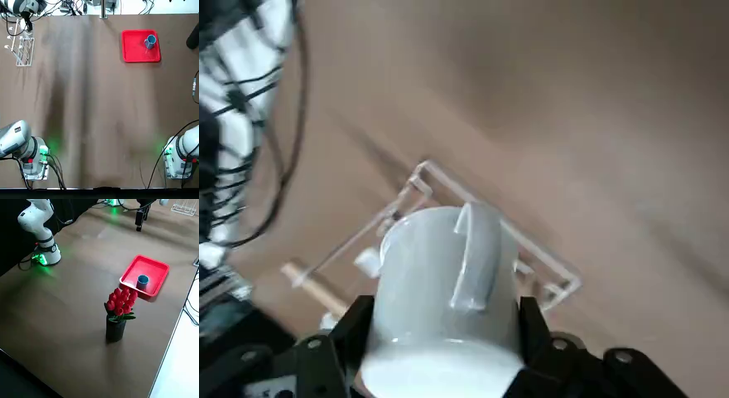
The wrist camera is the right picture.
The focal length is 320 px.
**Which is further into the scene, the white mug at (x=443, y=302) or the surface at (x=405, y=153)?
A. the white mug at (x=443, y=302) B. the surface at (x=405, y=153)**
B. the surface at (x=405, y=153)

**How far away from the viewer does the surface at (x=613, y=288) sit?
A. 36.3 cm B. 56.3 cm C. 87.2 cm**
A. 36.3 cm

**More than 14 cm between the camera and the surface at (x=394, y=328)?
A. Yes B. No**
B. No

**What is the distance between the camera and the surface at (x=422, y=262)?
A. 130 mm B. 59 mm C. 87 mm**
A. 130 mm

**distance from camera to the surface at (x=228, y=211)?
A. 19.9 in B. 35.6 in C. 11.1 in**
A. 19.9 in

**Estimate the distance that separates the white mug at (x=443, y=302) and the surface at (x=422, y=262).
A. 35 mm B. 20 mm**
B. 20 mm

